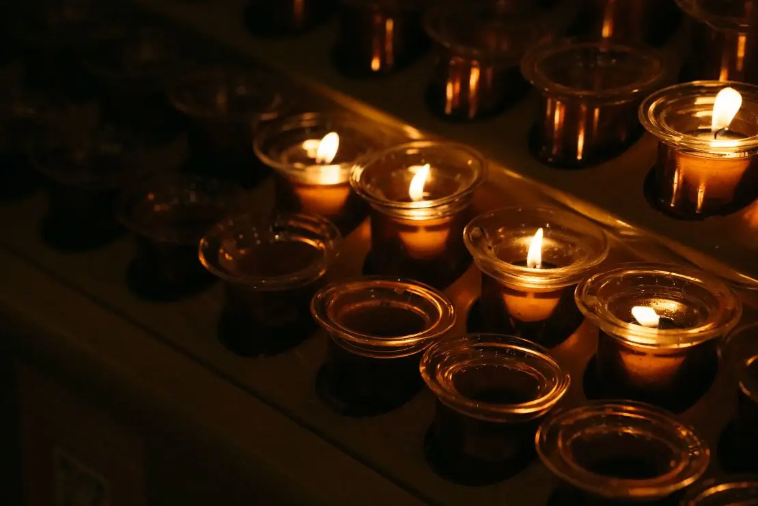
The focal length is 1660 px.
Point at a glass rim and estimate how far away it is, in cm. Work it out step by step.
Position in the image: (633, 418)
Endpoints: (535, 441), (709, 459)
Size in pixels = sqrt((709 - 535)^2 + (459 - 441)^2) = 175 px
Actual size ≈ 6.4 cm
Distance = focal length * actual size / size in pixels = 1660 * 6.4 / 175 = 60.7 cm
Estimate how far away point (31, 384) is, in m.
0.787
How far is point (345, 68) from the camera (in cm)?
81.8
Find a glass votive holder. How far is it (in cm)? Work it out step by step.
Position in the image: (658, 331)
Endpoints: (576, 291), (717, 360)
Size in pixels = sqrt((717 - 576)^2 + (360 - 291)^2) = 157 px
Actual size ≈ 6.1 cm
Distance = focal length * actual size / size in pixels = 1660 * 6.1 / 157 = 64.5 cm
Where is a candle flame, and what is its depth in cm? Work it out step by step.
Position in the image: (725, 108)
Endpoints: (714, 133), (734, 89)
Size in pixels = sqrt((734 - 714)^2 + (133 - 89)^2) = 48 px
Actual size ≈ 2.0 cm
Distance = focal length * actual size / size in pixels = 1660 * 2.0 / 48 = 69.2 cm
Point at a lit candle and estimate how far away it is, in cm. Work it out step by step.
Position in the image: (425, 230)
Endpoints: (418, 165), (426, 257)
Size in pixels = sqrt((426 - 418)^2 + (257 - 165)^2) = 92 px
Actual size ≈ 4.0 cm
Distance = focal length * actual size / size in pixels = 1660 * 4.0 / 92 = 72.2 cm
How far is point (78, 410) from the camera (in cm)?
76.5
